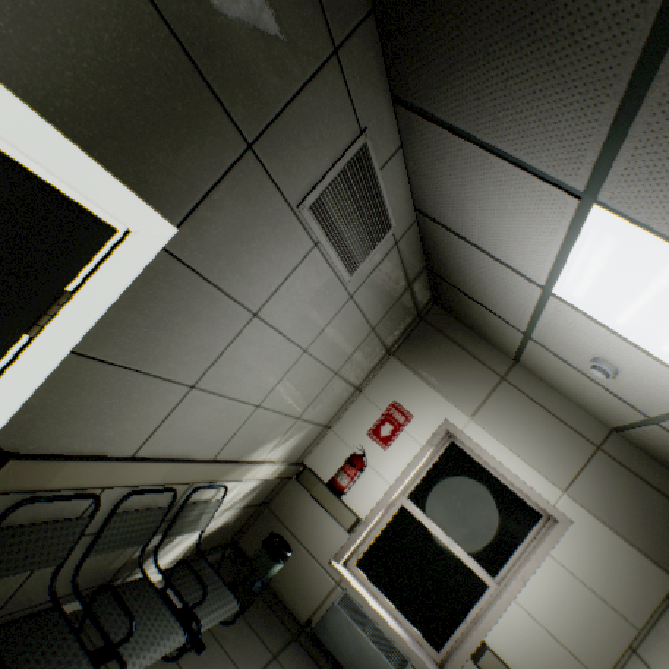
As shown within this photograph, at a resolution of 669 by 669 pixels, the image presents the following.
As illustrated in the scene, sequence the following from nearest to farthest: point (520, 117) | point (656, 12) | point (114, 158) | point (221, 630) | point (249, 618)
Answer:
point (656, 12), point (114, 158), point (520, 117), point (221, 630), point (249, 618)

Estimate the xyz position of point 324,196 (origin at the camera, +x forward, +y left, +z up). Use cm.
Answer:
(221, 5, 66)

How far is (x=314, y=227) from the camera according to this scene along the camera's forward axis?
7.56 ft

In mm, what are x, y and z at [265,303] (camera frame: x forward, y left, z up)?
(2451, 359, 166)

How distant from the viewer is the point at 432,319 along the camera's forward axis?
487cm

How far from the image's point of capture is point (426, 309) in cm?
486

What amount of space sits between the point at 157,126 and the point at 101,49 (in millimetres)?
259

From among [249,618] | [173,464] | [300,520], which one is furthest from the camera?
[300,520]

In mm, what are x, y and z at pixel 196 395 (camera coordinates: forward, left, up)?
(2510, 728, -320)

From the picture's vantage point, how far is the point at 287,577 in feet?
15.1

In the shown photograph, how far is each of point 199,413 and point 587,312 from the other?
222 centimetres

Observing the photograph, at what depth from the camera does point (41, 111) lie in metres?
1.14

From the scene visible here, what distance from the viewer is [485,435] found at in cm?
445

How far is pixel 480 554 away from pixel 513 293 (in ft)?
8.61

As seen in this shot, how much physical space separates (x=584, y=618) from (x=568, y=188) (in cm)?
375

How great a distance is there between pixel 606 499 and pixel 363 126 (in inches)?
149

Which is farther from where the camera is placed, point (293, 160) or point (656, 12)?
point (293, 160)

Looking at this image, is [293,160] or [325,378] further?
[325,378]

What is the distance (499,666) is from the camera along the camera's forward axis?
12.9ft

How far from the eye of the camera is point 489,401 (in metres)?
4.52

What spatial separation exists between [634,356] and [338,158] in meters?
1.97

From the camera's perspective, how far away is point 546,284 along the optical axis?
8.72 ft

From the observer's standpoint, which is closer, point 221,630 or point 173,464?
point 173,464
